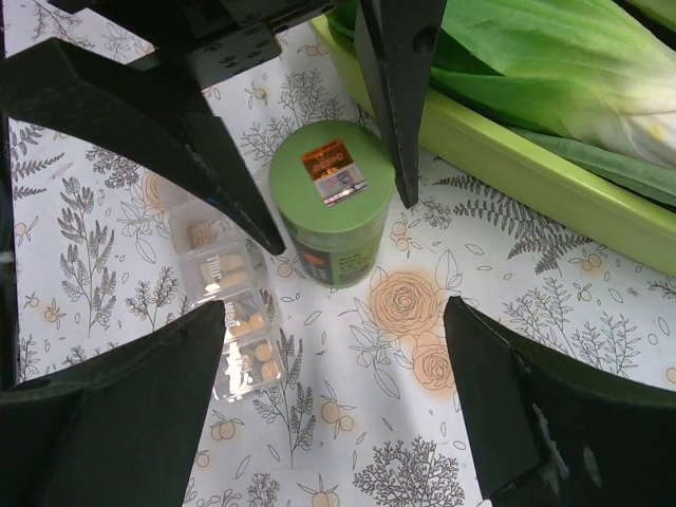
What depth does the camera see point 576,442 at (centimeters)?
6.9
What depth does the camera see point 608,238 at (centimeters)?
23.5
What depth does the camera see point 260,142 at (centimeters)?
28.5
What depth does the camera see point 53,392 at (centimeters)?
7.0
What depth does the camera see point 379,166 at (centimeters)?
16.1
